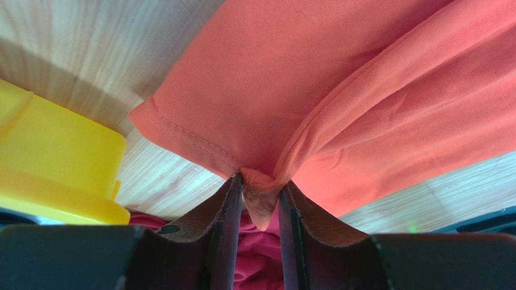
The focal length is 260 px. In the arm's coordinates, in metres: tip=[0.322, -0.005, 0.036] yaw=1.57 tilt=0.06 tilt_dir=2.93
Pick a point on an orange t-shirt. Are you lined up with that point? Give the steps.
Orange t-shirt: at (302, 78)
Going straight down, the gripper lands at: (260, 168)
Gap right in the picture ≈ 0.022 m
Gap up in the picture ≈ 0.050 m
Picture right, in the arm's axes = (cos(yaw), sin(yaw)) = (cos(1.57), sin(1.57)) = (0.001, 1.000)
Picture up, in the arm's axes = (-sin(yaw), cos(yaw)) = (-1.000, 0.001)
Move = gap right × picture right + gap up × picture up = 0.022 × (0.001, 1.000) + 0.050 × (-1.000, 0.001) = (-0.050, 0.022) m
New position = tip + move = (0.322, -0.005) + (-0.050, 0.022) = (0.272, 0.017) m
Length of the move = √((-0.050)² + 0.022²) = 0.055 m
Lined up (within 0.02 m)? 0.055 ≥ 0.02, so no
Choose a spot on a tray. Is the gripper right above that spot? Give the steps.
Tray: at (54, 157)
Going straight down, the gripper lands at: (260, 168)
Gap right in the picture ≈ -0.096 m
Gap up in the picture ≈ 0.029 m
Picture right, in the arm's axes = (cos(yaw), sin(yaw)) = (cos(1.57), sin(1.57)) = (0.001, 1.000)
Picture up, in the arm's axes = (-sin(yaw), cos(yaw)) = (-1.000, 0.001)
Move = gap right × picture right + gap up × picture up = -0.096 × (0.001, 1.000) + 0.029 × (-1.000, 0.001) = (-0.029, -0.096) m
New position = tip + move = (0.322, -0.005) + (-0.029, -0.096) = (0.293, -0.101) m
Length of the move = √((-0.029)² + (-0.096)²) = 0.100 m
Lined up (within 0.02 m)? 0.100 ≥ 0.02, so no
